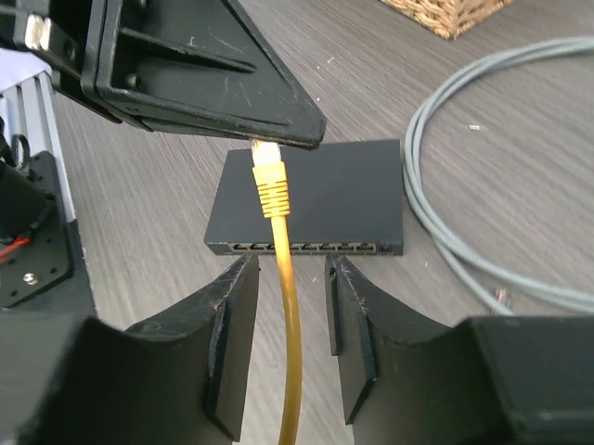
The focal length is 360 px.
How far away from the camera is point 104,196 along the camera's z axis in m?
0.388

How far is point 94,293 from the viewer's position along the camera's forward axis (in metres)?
0.324

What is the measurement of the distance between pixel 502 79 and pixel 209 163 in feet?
0.997

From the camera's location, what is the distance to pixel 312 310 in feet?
0.893

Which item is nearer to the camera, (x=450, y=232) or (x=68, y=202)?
(x=450, y=232)

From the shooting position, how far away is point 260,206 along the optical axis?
303 mm

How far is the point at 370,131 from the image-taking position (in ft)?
1.158

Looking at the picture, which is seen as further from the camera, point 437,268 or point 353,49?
point 353,49

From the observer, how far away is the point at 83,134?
45.5 cm

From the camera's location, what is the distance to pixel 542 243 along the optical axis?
26.0 cm

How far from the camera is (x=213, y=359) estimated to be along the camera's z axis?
8.0cm

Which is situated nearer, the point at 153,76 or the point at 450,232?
the point at 153,76

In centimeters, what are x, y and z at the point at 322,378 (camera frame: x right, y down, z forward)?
(1.6, 10.6, 24.5)

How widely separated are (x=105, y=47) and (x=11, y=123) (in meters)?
0.517

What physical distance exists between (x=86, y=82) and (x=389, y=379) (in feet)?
0.427

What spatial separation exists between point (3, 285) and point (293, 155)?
300 millimetres

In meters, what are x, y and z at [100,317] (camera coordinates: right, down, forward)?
(-0.169, 0.082, 0.308)

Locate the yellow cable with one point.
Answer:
(290, 352)
